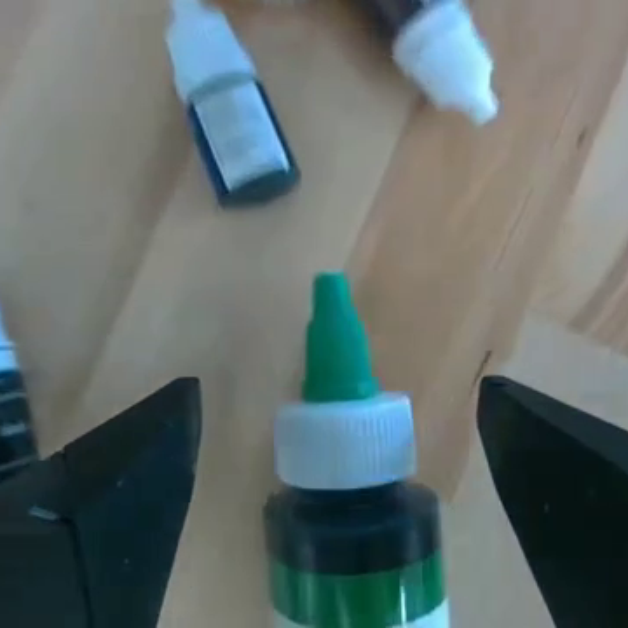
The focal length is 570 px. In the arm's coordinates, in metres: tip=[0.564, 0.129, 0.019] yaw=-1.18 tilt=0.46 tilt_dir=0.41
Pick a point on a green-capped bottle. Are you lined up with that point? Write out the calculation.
Green-capped bottle: pixel (349, 517)
Spot straight below the gripper: (354, 409)
Gap right in the image ≈ -0.002 m
Gap up in the image ≈ -0.018 m
Image right, in the arm's axes = (cos(yaw), sin(yaw)) = (cos(-1.18), sin(-1.18)) = (0.381, -0.925)
Image up, in the arm's axes = (-sin(yaw), cos(yaw)) = (0.925, 0.381)
Move = gap right · image right + gap up · image up = -0.002 · (0.381, -0.925) + (-0.018) · (0.925, 0.381) = (-0.017, -0.005) m
New position = tip + move = (0.564, 0.129) + (-0.017, -0.005) = (0.547, 0.124) m
Distance to move = √((-0.017)² + (-0.005)²) = 0.018 m
Lined up (within 0.02 m)? 0.018 < 0.02, so yes
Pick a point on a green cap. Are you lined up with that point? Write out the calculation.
Green cap: pixel (339, 360)
Spot straight below the gripper: (354, 409)
Gap right in the image ≈ -0.003 m
Gap up in the image ≈ 0.009 m
Image right, in the arm's axes = (cos(yaw), sin(yaw)) = (cos(-1.18), sin(-1.18)) = (0.381, -0.925)
Image up, in the arm's axes = (-sin(yaw), cos(yaw)) = (0.925, 0.381)
Move = gap right · image right + gap up · image up = -0.003 · (0.381, -0.925) + 0.009 · (0.925, 0.381) = (0.007, 0.006) m
New position = tip + move = (0.564, 0.129) + (0.007, 0.006) = (0.571, 0.135) m
Distance to move = √(0.007² + 0.006²) = 0.009 m
Lined up (within 0.02 m)? 0.009 < 0.02, so yes
